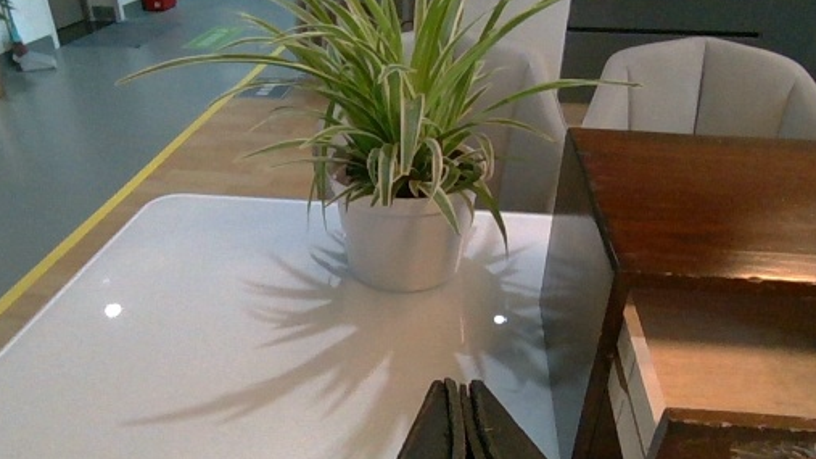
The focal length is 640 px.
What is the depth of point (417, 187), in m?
0.649
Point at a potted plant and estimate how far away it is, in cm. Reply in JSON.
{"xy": [380, 161], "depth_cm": 58.3}
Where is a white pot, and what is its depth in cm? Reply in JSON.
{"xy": [404, 247], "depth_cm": 69.6}
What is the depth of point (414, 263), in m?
0.713
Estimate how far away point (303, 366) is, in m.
0.633
